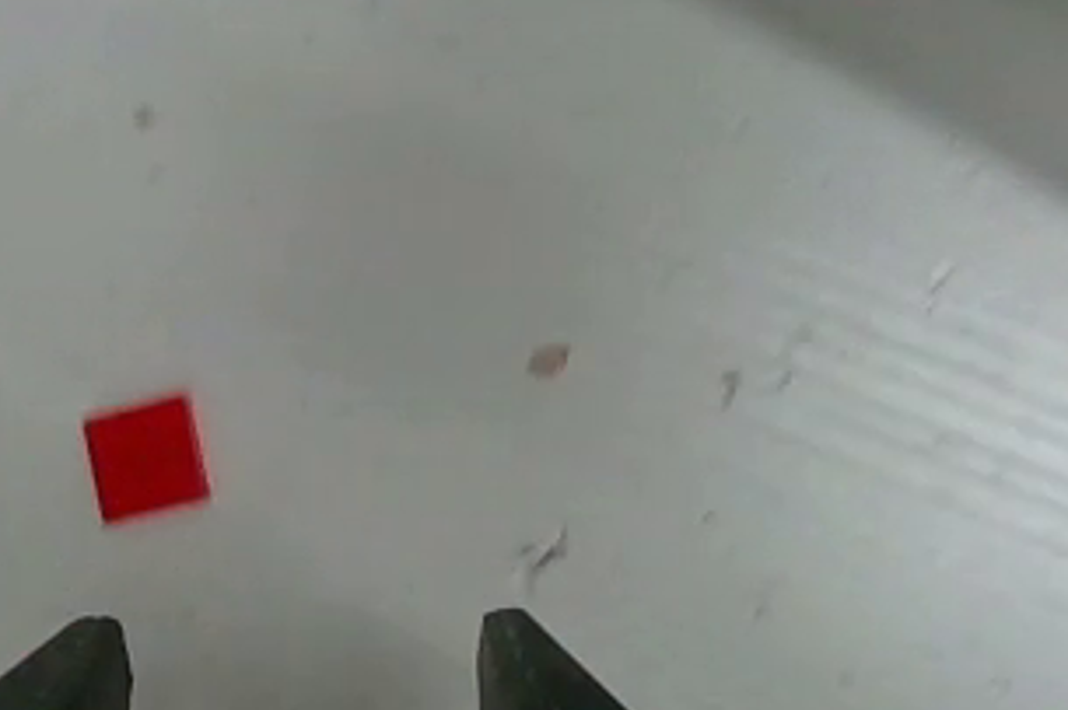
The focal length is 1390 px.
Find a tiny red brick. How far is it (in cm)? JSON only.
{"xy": [145, 452], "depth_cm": 20.1}
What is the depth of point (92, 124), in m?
0.208
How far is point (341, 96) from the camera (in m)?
0.201
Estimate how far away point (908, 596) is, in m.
0.181
